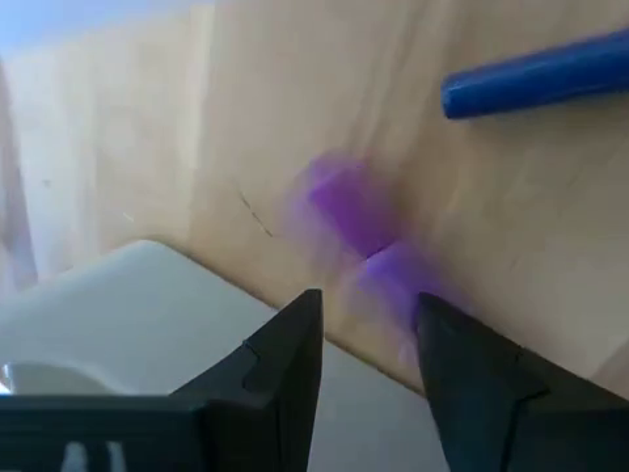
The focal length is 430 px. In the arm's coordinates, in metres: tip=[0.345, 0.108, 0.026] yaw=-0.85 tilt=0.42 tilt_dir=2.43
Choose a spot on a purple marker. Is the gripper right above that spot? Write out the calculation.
Purple marker: at (355, 226)
Going straight down, the gripper lands at: (398, 282)
Error right in the image ≈ -0.012 m
Error up in the image ≈ 0.016 m
Image right, in the arm's axes = (cos(yaw), sin(yaw)) = (cos(-0.85), sin(-0.85)) = (0.660, -0.751)
Image up, in the arm's axes = (-sin(yaw), cos(yaw)) = (0.751, 0.660)
Move = error right × image right + error up × image up = -0.012 × (0.660, -0.751) + 0.016 × (0.751, 0.660) = (0.004, 0.020) m
New position = tip + move = (0.345, 0.108) + (0.004, 0.020) = (0.349, 0.128) m
Distance to move = √(0.004² + 0.020²) = 0.02040 m
Lined up (within 0.02 m)? 0.02040 ≥ 0.02, so no
